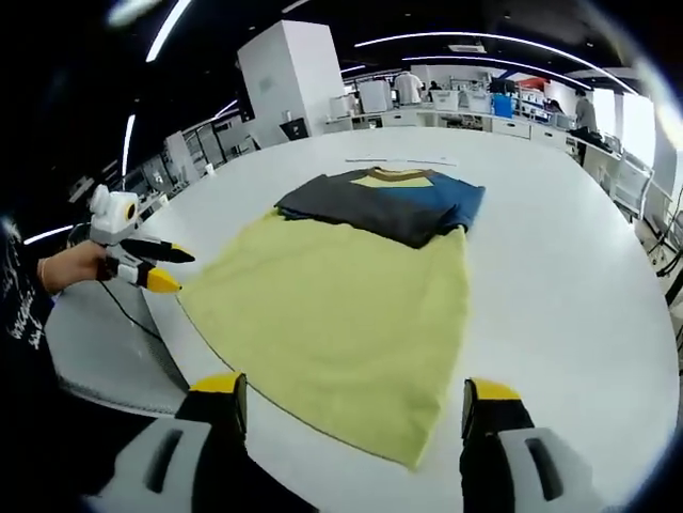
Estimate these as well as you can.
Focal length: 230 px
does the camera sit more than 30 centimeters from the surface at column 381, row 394 No.
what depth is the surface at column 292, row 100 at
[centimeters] 215.0 centimeters.
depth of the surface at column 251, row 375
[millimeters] 160 millimeters.
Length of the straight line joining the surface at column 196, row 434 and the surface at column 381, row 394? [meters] 0.115 meters.
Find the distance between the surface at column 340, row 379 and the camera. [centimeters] 14.7 centimeters.
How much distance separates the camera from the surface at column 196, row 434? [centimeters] 4.9 centimeters.
